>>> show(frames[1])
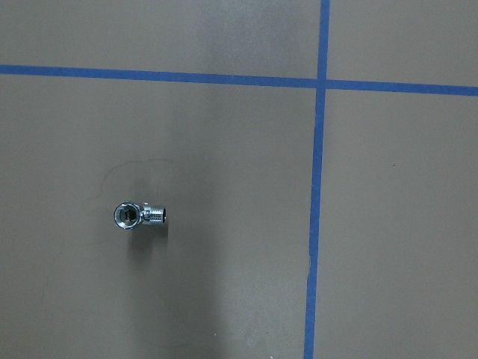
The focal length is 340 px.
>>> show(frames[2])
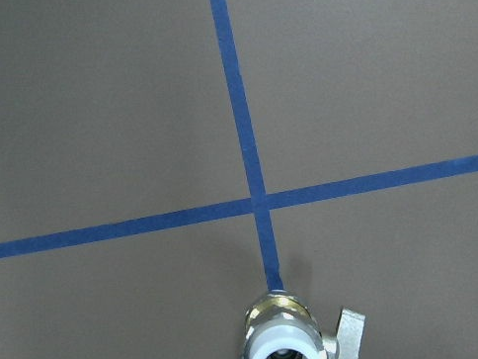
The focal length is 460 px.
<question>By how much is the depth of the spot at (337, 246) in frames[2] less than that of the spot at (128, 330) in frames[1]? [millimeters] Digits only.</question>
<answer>77</answer>
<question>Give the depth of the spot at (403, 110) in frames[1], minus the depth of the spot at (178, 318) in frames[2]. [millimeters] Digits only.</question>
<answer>78</answer>
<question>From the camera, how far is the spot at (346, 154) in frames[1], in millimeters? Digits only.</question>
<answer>370</answer>
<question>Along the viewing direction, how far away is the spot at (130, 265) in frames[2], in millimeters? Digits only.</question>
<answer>295</answer>
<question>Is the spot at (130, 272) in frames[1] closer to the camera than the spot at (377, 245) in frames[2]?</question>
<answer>No</answer>
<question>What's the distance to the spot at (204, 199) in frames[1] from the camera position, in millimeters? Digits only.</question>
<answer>369</answer>
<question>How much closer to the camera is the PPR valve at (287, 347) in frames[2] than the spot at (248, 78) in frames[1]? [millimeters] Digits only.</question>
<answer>176</answer>
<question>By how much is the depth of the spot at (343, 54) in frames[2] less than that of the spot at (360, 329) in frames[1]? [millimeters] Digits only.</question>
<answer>76</answer>
